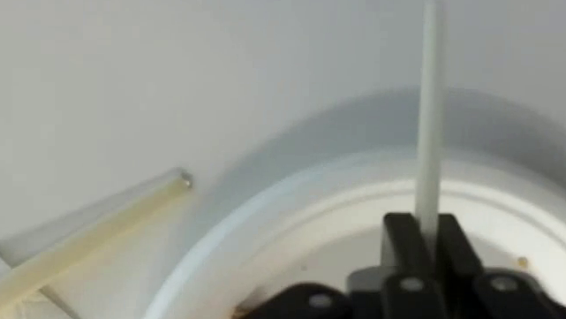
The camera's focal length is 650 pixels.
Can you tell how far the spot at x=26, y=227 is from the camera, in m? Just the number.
0.231

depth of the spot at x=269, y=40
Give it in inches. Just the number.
9.4

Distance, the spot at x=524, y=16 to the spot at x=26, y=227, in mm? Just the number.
203

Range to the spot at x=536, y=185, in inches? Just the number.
9.4

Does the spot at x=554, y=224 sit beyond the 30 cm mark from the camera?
Nope

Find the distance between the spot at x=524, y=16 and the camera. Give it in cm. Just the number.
25.4

